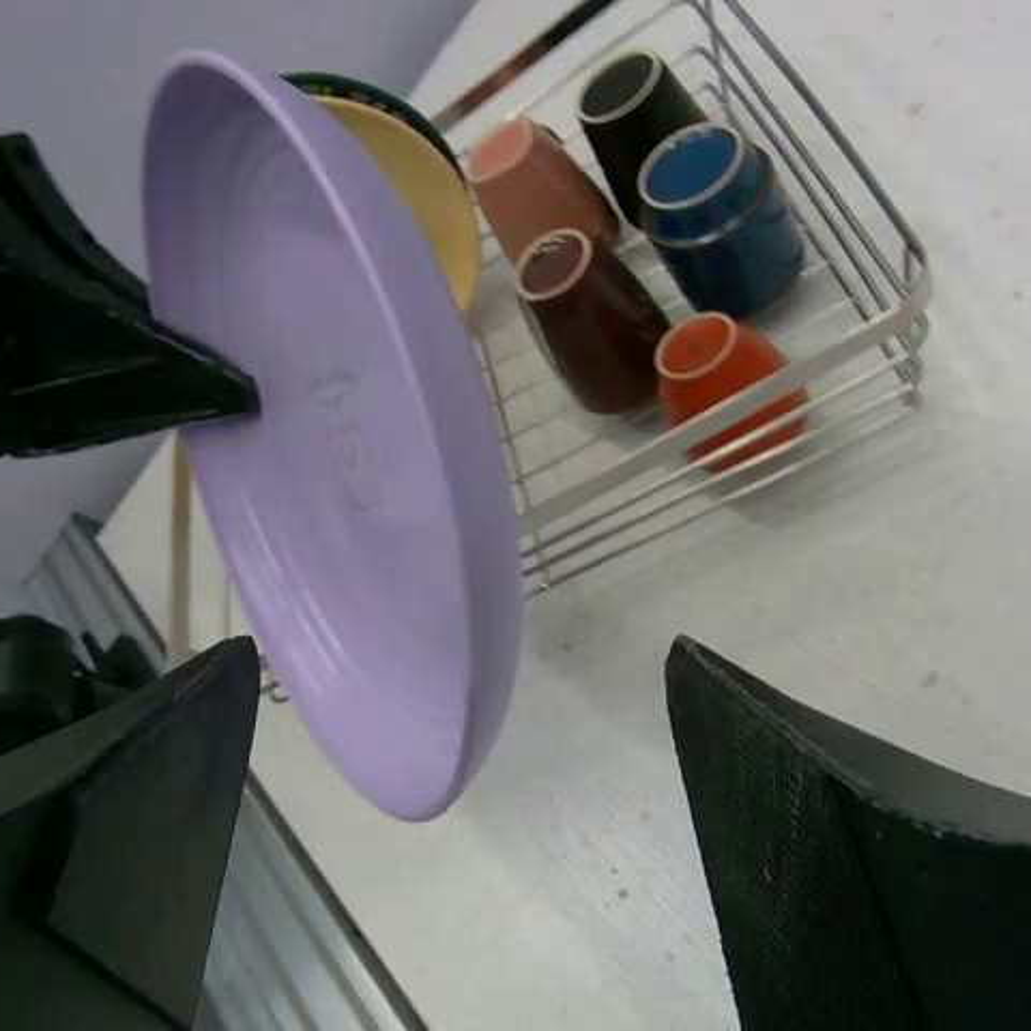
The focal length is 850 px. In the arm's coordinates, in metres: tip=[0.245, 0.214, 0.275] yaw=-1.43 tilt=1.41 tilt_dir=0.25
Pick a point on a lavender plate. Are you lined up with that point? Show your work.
Lavender plate: pixel (357, 503)
Going straight down, the gripper lands at: (471, 639)
Error right in the picture: about -0.060 m
Error up in the picture: about 0.065 m
Picture right, in the arm's axes = (cos(yaw), sin(yaw)) = (cos(-1.43), sin(-1.43)) = (0.140, -0.990)
Picture up, in the arm's axes = (-sin(yaw), cos(yaw)) = (0.990, 0.140)
Move = error right * picture right + error up * picture up = -0.060 * (0.140, -0.990) + 0.065 * (0.990, 0.140) = (0.056, 0.068) m
New position = tip + move = (0.245, 0.214) + (0.056, 0.068) = (0.301, 0.282) m
Distance to move = sqrt(0.056^2 + 0.068^2) = 0.088 m
Lined up (within 0.02 m)? 0.088 >= 0.02, so no
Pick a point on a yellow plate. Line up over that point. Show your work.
Yellow plate: pixel (419, 172)
Going straight down, the gripper lands at: (471, 639)
Error right in the picture: about -0.128 m
Error up in the picture: about 0.367 m
Picture right, in the arm's axes = (cos(yaw), sin(yaw)) = (cos(-1.43), sin(-1.43)) = (0.140, -0.990)
Picture up, in the arm's axes = (-sin(yaw), cos(yaw)) = (0.990, 0.140)
Move = error right * picture right + error up * picture up = -0.128 * (0.140, -0.990) + 0.367 * (0.990, 0.140) = (0.345, 0.178) m
New position = tip + move = (0.245, 0.214) + (0.345, 0.178) = (0.590, 0.392) m
Distance to move = sqrt(0.345^2 + 0.178^2) = 0.388 m
Lined up before moving (within 0.02 m)? 0.388 >= 0.02, so no
